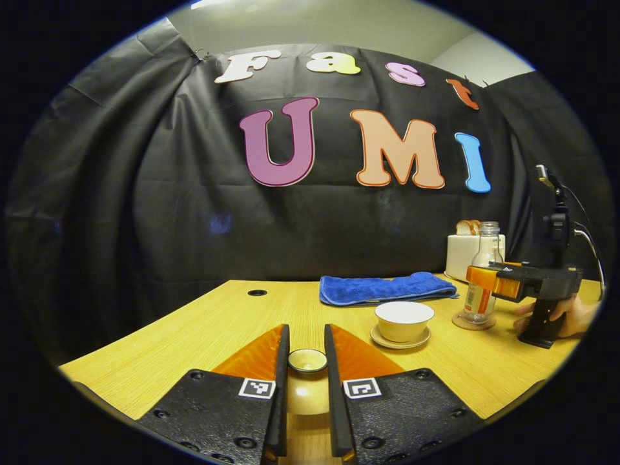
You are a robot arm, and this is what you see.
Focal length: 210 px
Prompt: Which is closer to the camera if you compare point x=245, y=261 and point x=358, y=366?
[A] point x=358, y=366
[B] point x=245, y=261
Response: A

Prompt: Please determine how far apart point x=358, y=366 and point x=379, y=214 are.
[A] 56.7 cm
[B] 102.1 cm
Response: A

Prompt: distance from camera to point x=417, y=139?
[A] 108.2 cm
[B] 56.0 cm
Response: B

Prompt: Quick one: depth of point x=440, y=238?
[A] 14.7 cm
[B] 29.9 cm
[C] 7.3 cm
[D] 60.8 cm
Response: D

